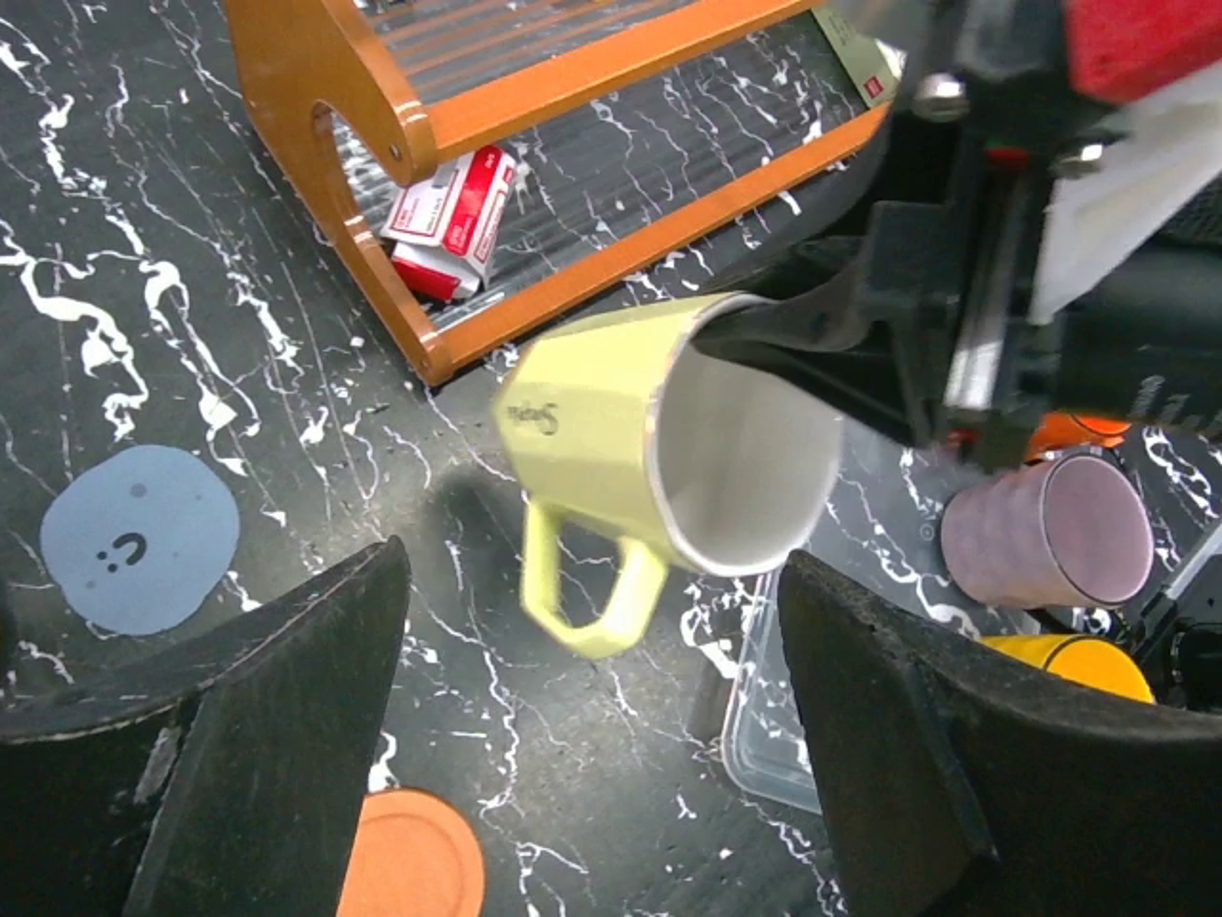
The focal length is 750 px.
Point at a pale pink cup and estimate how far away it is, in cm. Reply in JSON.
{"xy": [1054, 533], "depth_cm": 42.8}
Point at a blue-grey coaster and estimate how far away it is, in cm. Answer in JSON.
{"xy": [142, 533], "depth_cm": 35.4}
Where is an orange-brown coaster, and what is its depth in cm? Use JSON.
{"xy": [417, 860], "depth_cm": 35.8}
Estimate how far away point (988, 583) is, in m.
0.466
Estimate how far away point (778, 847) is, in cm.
42.1
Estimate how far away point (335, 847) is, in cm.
10.8
